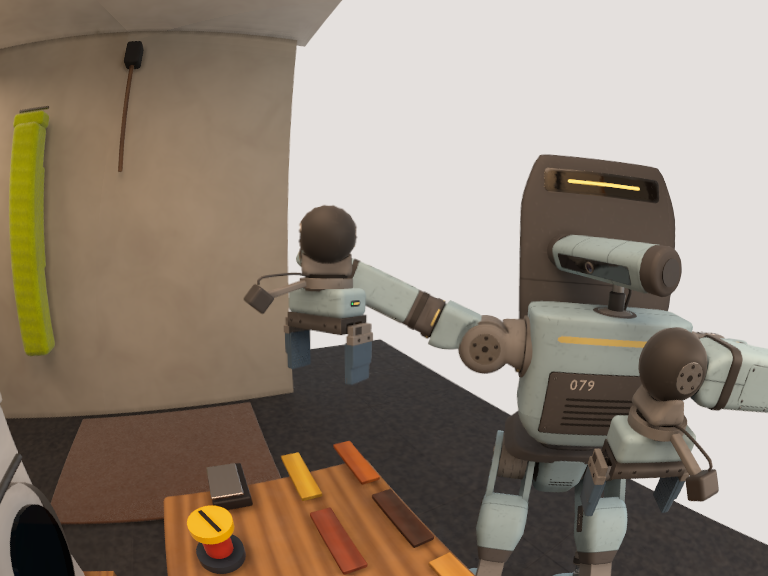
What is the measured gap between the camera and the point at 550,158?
806 mm

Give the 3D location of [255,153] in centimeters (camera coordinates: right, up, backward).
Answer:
(-97.7, 102.3, -254.6)

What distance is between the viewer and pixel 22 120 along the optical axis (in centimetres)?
143.5

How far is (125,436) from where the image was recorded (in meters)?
1.99

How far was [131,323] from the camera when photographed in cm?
228.8

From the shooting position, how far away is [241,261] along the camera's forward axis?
2.65m

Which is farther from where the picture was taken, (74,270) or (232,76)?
(232,76)

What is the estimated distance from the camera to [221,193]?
97.67 inches

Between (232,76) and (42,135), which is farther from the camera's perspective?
(232,76)

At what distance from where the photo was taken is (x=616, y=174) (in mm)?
758

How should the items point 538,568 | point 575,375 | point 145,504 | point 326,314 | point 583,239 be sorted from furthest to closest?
point 145,504 > point 538,568 > point 583,239 > point 575,375 > point 326,314

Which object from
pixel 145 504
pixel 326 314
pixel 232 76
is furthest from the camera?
pixel 232 76

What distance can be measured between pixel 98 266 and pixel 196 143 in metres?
1.16

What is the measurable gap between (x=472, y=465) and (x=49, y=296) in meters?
3.21

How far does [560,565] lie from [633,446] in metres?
1.56

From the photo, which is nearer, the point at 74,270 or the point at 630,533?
the point at 630,533

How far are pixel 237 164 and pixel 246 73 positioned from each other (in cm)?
74.7

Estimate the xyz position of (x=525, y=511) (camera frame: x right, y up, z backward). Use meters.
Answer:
(0.393, -0.621, -0.836)

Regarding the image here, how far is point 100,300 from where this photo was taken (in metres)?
2.14

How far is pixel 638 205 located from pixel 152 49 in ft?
10.20

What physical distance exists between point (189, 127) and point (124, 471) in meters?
2.38

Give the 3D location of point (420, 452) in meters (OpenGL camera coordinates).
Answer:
(0.239, -1.078, -2.232)

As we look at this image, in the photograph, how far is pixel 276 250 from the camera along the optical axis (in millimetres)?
2769
